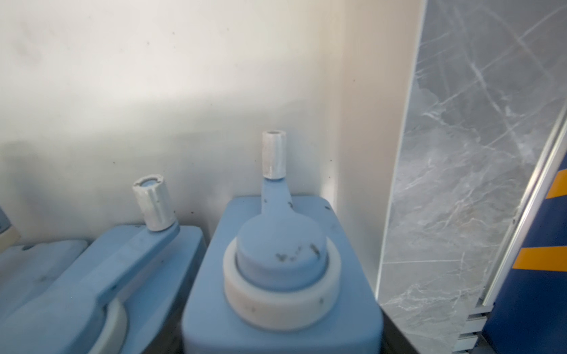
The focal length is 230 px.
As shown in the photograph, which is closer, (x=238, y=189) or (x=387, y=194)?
(x=387, y=194)

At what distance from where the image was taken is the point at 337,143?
0.389ft

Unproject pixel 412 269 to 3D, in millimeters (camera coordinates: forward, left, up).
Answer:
(172, -95, -63)

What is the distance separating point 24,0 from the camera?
0.08 meters

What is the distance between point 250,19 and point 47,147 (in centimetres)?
10.8

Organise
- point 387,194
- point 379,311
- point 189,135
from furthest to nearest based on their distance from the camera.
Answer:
1. point 189,135
2. point 387,194
3. point 379,311

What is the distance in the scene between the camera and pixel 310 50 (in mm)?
99

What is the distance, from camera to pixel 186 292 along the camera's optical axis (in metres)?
0.10

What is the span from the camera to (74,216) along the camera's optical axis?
120mm

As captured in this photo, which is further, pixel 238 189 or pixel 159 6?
pixel 238 189

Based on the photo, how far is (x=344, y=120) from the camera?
0.11 meters

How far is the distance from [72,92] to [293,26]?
99 mm

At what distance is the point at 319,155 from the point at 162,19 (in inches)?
3.51

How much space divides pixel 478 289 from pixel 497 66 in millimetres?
167

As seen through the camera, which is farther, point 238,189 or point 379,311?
point 238,189

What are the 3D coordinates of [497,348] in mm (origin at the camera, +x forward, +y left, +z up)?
(280, -252, -188)

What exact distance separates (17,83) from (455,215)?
0.24 metres

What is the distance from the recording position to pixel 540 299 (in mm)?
232

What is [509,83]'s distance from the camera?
0.12 m

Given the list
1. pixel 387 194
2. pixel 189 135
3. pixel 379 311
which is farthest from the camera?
pixel 189 135

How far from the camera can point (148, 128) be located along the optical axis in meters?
0.10

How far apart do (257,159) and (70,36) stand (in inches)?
3.50

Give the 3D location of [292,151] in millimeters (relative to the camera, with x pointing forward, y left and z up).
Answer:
(118, -5, 12)
